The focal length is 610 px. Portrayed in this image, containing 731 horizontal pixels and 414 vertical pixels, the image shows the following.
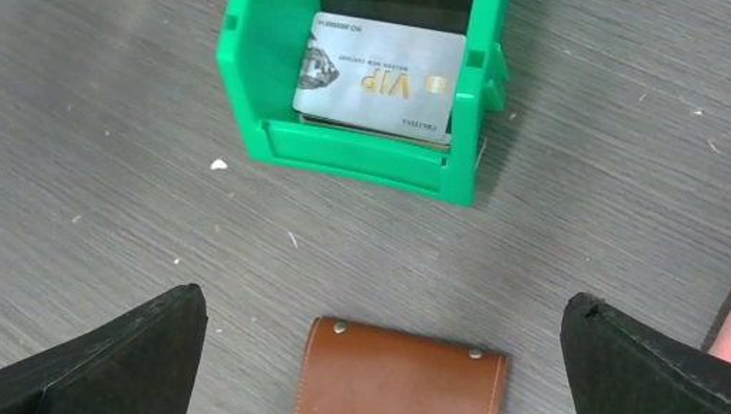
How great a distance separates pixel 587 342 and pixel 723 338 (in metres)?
0.183

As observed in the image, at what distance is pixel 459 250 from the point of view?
1.041 ft

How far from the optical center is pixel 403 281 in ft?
1.068

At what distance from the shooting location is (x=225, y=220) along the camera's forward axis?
361mm

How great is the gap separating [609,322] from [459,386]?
0.194 m

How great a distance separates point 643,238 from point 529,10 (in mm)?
129

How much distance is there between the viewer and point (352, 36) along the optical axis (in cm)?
32.4

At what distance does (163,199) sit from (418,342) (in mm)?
178

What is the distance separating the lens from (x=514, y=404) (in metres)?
0.302

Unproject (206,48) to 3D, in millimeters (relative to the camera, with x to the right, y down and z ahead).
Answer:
(-95, -94, 374)

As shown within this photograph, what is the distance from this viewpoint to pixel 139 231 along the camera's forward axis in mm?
380

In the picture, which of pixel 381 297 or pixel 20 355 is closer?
pixel 381 297

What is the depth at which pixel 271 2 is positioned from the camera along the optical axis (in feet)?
0.958

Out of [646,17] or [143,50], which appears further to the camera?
[143,50]

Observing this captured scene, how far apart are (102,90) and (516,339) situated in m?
0.294

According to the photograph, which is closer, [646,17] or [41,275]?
[646,17]

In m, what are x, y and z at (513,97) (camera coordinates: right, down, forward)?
(0.077, -0.056, 0.314)

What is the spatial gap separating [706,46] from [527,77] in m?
0.084

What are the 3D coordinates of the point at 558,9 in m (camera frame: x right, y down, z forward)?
(0.099, -0.100, 0.310)

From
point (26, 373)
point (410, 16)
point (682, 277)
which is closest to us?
point (26, 373)

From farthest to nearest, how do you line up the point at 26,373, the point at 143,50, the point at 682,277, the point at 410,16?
1. the point at 143,50
2. the point at 410,16
3. the point at 682,277
4. the point at 26,373

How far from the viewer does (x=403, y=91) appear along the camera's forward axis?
31.5cm

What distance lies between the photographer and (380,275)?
1.082 feet
